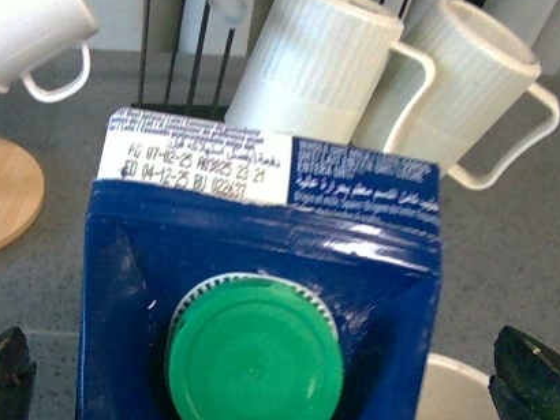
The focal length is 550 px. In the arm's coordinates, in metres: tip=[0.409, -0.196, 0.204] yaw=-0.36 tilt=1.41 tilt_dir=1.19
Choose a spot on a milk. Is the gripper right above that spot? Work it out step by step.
Milk: at (258, 363)
Where the gripper would land: (251, 335)
Gap right in the image: about -0.002 m
Gap up in the image: about -0.012 m
Image right, in the arm's axes = (cos(yaw), sin(yaw)) = (cos(-0.36), sin(-0.36)) = (0.936, -0.352)
Image up, in the arm's axes = (-sin(yaw), cos(yaw)) = (0.352, 0.936)
Move = gap right * image right + gap up * image up = -0.002 * (0.936, -0.352) + (-0.012) * (0.352, 0.936) = (-0.006, -0.011) m
Goal = tip + move = (0.409, -0.196) + (-0.006, -0.011) = (0.403, -0.207) m
Length of the move = sqrt((-0.006)^2 + (-0.011)^2) = 0.013 m
Lined up (within 0.02 m)? 0.013 < 0.02, so yes
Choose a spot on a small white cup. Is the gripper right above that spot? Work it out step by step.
Small white cup: at (12, 0)
Where the gripper would land: (251, 335)
Gap right in the image: about -0.102 m
Gap up in the image: about 0.208 m
Image right, in the arm's axes = (cos(yaw), sin(yaw)) = (cos(-0.36), sin(-0.36)) = (0.936, -0.352)
Image up, in the arm's axes = (-sin(yaw), cos(yaw)) = (0.352, 0.936)
Move = gap right * image right + gap up * image up = -0.102 * (0.936, -0.352) + 0.208 * (0.352, 0.936) = (-0.022, 0.231) m
Goal = tip + move = (0.409, -0.196) + (-0.022, 0.231) = (0.387, 0.035) m
Length of the move = sqrt((-0.022)^2 + 0.231^2) = 0.232 m
Lined up (within 0.02 m)? 0.232 >= 0.02, so no
